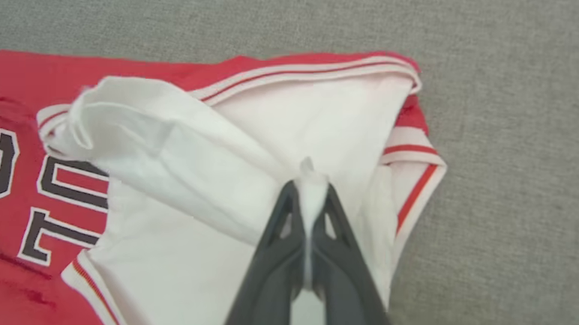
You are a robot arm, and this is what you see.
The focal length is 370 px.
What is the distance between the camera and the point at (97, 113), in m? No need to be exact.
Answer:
0.15 m.
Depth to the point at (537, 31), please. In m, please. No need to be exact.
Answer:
0.17 m.
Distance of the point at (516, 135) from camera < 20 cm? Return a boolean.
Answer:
True
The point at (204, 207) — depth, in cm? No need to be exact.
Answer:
14 cm.
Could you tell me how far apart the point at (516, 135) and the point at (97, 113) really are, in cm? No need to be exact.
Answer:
18 cm.
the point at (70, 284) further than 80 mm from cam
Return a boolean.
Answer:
True
